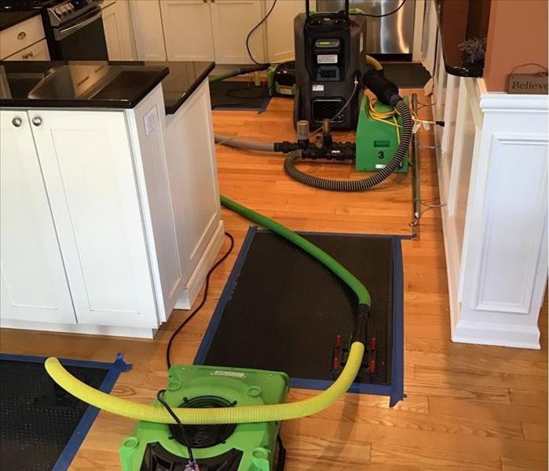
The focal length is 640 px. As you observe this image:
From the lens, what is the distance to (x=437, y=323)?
2328mm

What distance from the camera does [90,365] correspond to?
2205 millimetres

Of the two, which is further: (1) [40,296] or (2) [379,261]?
(2) [379,261]

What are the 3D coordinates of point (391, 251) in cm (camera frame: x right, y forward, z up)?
(51, 277, -7)

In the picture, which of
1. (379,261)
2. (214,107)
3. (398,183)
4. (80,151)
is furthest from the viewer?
(214,107)

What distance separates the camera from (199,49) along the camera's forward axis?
5102mm

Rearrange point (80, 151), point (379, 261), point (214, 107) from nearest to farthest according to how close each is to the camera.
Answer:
point (80, 151)
point (379, 261)
point (214, 107)

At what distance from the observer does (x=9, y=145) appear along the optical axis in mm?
1917

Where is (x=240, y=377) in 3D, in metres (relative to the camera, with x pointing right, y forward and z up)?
(-0.09, 1.79, -0.40)

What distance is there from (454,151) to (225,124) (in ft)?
6.10

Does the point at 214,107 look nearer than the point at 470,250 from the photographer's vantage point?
No

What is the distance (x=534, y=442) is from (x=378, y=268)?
3.22 ft

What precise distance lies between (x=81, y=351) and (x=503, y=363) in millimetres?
1468

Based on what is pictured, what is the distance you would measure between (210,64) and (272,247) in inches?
33.4

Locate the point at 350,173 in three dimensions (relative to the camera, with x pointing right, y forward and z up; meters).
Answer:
(0.42, 3.49, 0.34)

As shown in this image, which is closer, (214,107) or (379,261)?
(379,261)

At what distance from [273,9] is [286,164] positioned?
6.14 ft

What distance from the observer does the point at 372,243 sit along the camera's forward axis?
2.83 meters

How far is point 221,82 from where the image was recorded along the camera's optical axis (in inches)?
197

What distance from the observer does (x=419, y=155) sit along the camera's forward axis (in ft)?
11.9

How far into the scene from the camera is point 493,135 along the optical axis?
1.84 metres

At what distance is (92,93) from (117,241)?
48cm

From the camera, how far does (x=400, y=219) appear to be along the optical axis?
303cm
